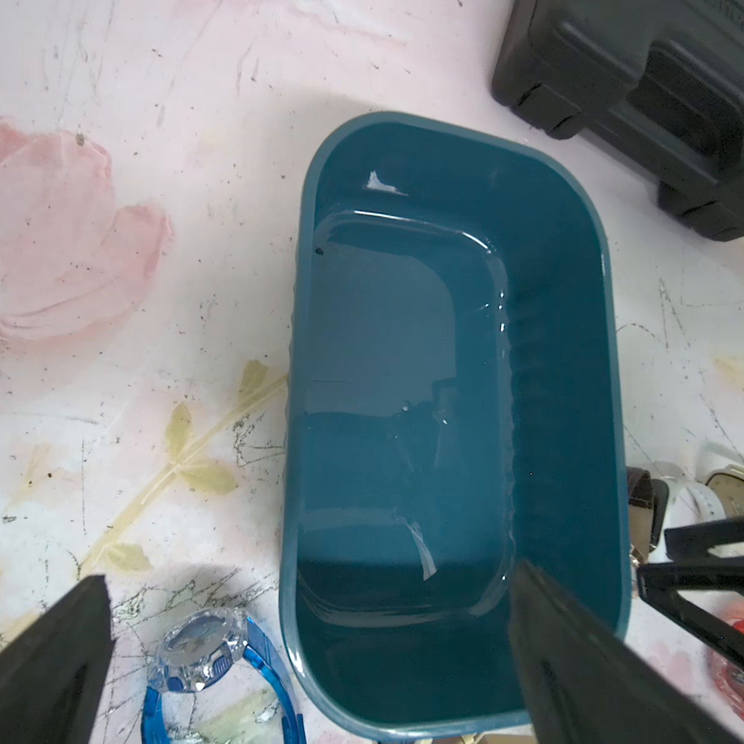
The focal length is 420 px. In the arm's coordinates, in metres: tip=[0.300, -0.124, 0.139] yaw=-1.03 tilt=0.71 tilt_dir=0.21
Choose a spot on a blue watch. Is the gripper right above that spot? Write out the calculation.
Blue watch: pixel (216, 637)
Where the gripper would land: (246, 517)
Offset right in the picture ≈ -0.015 m
Offset up in the picture ≈ -0.042 m
Picture right, in the arm's axes = (cos(yaw), sin(yaw)) = (cos(-1.03), sin(-1.03)) = (0.515, -0.857)
Picture up, in the arm's axes = (-sin(yaw), cos(yaw)) = (0.857, 0.515)
Move = offset right × picture right + offset up × picture up = -0.015 × (0.515, -0.857) + (-0.042) × (0.857, 0.515) = (-0.044, -0.009) m
New position = tip + move = (0.300, -0.124) + (-0.044, -0.009) = (0.256, -0.133) m
Distance to move = √((-0.044)² + (-0.009)²) = 0.045 m
Lined up (within 0.02 m)? 0.045 ≥ 0.02, so no
